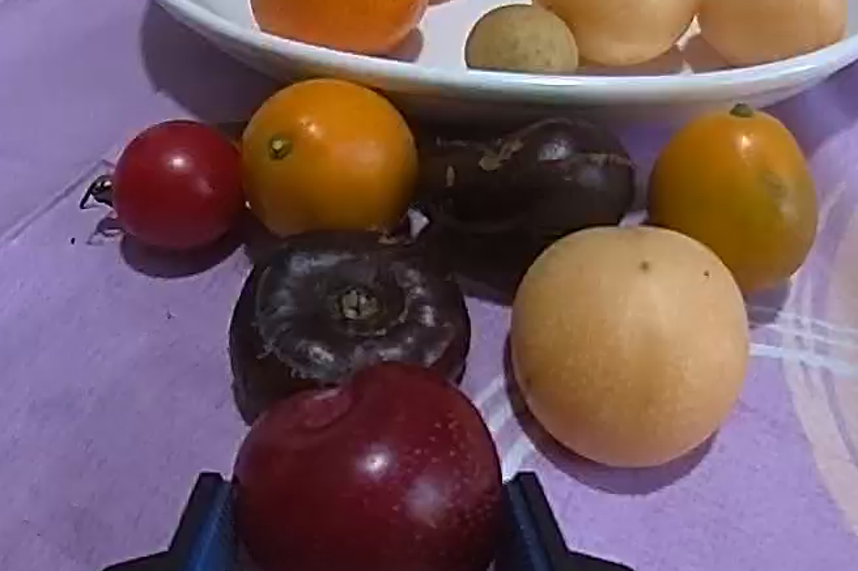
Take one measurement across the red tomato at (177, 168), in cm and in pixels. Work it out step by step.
Real size ~ 3.0 cm
Opposite edges: (177, 120), (177, 254)
Size in the image = 254 - 120 = 134 px
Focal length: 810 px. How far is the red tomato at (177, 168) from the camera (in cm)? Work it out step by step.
Depth = focal length * real size / size in the image = 810 * 3.0 / 134 = 18.1 cm
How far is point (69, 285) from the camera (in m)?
0.185
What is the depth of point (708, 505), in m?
0.135
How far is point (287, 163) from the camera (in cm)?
15.7
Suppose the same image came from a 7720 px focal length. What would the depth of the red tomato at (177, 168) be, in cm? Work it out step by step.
Depth = focal length * real size / size in the image = 7720 * 3.0 / 134 = 172.8 cm
